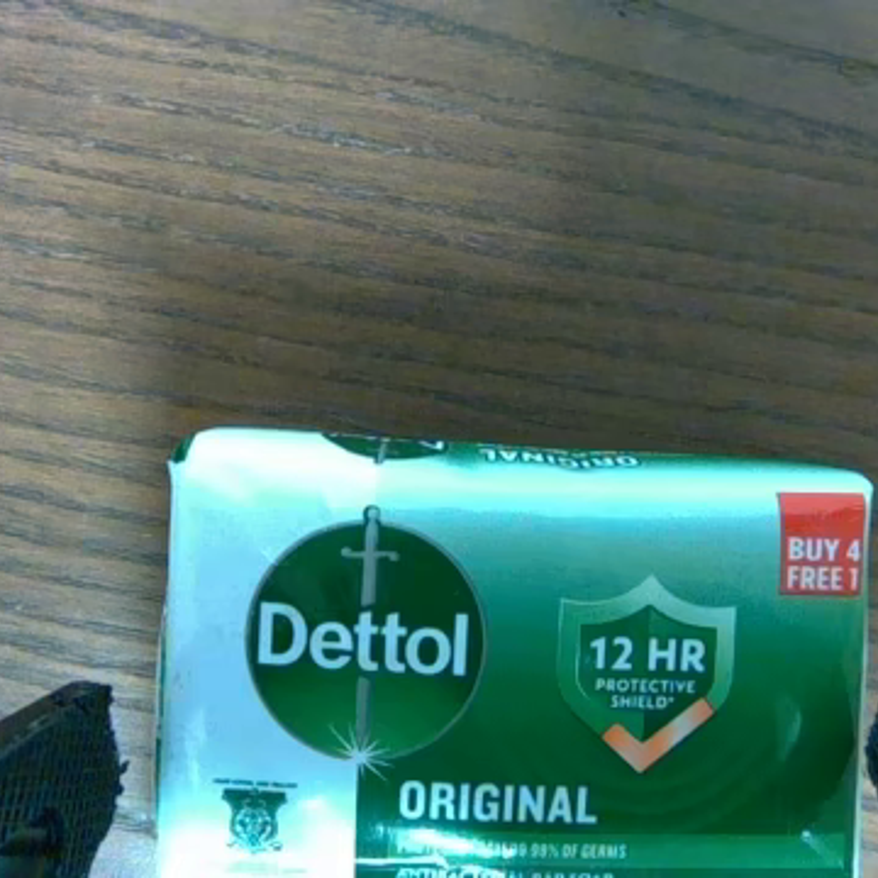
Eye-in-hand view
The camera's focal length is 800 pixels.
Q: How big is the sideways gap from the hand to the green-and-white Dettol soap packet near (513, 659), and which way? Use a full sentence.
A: The TCP must translate sideways to align with the green-and-white Dettol soap packet near (513, 659), by 5 mm to the right.
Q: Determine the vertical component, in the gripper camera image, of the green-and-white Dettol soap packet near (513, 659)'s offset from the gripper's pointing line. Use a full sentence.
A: Relative to where the jaws point in the wrist view, the green-and-white Dettol soap packet near (513, 659) is 9 mm up.
